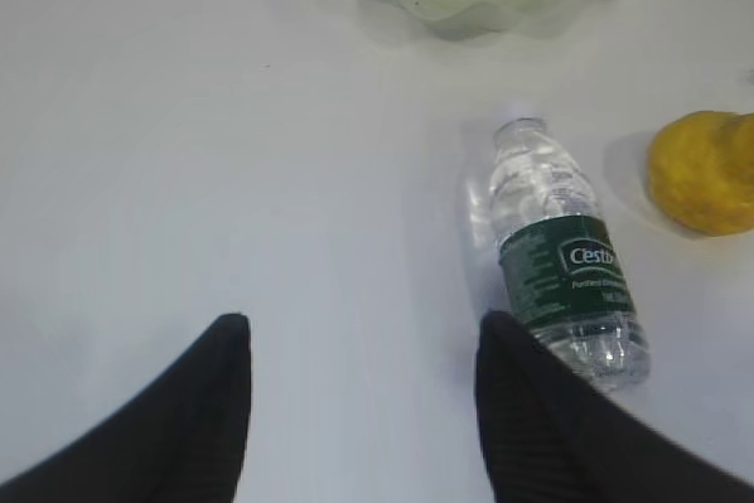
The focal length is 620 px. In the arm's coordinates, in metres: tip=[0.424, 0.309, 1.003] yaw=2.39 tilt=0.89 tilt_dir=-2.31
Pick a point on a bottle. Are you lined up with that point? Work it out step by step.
Bottle: pixel (565, 271)
Spot straight below the gripper: (365, 482)
Error right in the picture ≈ 0.103 m
Error up in the picture ≈ 0.093 m
Picture right, in the arm's axes = (cos(yaw), sin(yaw)) = (cos(2.39), sin(2.39)) = (-0.731, 0.683)
Picture up, in the arm's axes = (-sin(yaw), cos(yaw)) = (-0.683, -0.731)
Move = error right × picture right + error up × picture up = 0.103 × (-0.731, 0.683) + 0.093 × (-0.683, -0.731) = (-0.139, 0.002) m
Goal = tip + move = (0.424, 0.309) + (-0.139, 0.002) = (0.285, 0.311) m
Distance to move = √((-0.139)² + 0.002²) = 0.139 m
Lined up (within 0.02 m)? 0.139 ≥ 0.02, so no
